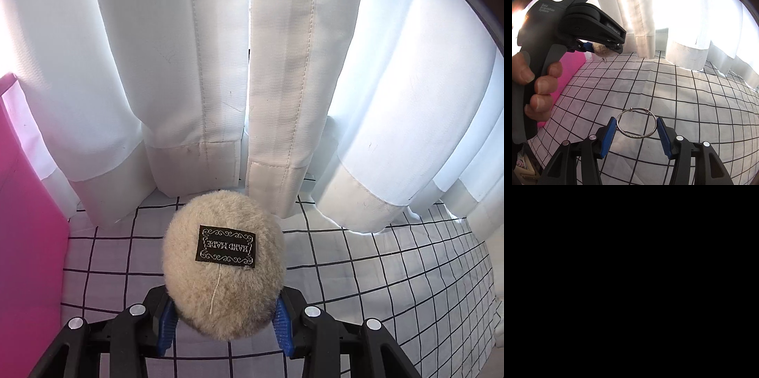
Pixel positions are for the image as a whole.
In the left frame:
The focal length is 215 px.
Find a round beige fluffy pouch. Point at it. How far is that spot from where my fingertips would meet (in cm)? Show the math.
Where the fingertips would meet: pixel (223, 271), depth: about 13.1 cm
Round beige fluffy pouch: pixel (223, 265), depth: about 8.3 cm
Forward = object depth - fingertip depth = 8.3 - 13.1 = -4.8 cm
Right of the fingertips: about 0.0 cm
Down from the fingertips: about -1.5 cm
Straight-line distance = sqrt(forward^2 + right^2 + down^2) = sqrt((-4.8)^2 + 0.0^2 + (-1.5)^2) = 5.0 cm
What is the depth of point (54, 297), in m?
0.149
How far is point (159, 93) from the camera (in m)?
0.145
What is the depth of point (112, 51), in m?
0.108
